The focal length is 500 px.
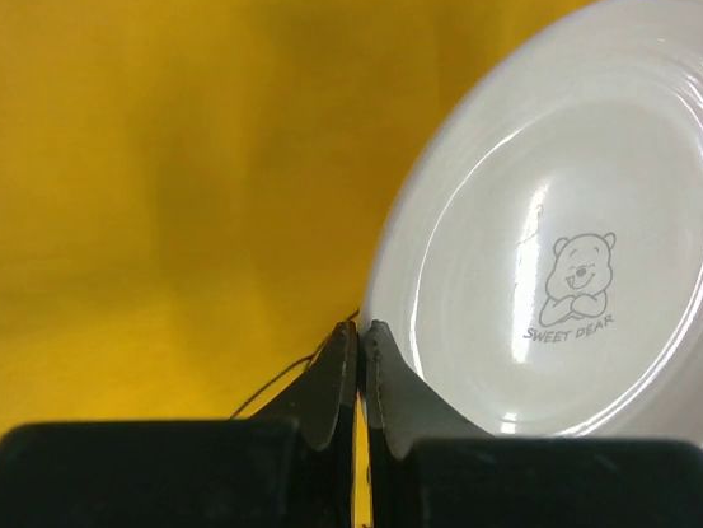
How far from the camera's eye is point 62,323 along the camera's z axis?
0.509ft

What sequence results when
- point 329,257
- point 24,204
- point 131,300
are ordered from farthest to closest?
point 329,257, point 131,300, point 24,204

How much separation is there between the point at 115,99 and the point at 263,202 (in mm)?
60

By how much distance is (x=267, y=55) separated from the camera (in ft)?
0.564

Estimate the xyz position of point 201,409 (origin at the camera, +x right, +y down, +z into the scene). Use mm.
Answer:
(-59, 57, 194)

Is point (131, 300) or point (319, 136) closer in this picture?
point (131, 300)

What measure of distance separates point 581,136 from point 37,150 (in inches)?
6.65

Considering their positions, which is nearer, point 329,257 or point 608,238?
point 608,238

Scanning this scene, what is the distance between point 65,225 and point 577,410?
216 millimetres

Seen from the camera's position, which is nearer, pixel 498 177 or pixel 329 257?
pixel 498 177

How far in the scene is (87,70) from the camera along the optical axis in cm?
14.1

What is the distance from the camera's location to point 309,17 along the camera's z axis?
17.7cm

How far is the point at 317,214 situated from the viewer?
0.202 m

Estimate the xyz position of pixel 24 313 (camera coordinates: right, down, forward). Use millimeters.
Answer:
(-98, 15, 148)

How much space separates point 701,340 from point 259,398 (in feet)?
0.674

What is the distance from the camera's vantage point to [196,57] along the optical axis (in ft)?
0.518

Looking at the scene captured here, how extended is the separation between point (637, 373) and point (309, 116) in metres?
0.185

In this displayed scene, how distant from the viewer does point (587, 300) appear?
19.1cm

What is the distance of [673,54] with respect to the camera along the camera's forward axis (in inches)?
6.30

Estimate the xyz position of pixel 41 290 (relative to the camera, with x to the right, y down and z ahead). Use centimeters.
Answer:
(-9.3, 0.8, 14.9)

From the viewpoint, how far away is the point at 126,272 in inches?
6.41

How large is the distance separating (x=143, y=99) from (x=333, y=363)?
103 mm

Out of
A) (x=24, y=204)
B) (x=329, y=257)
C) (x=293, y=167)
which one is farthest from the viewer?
(x=329, y=257)
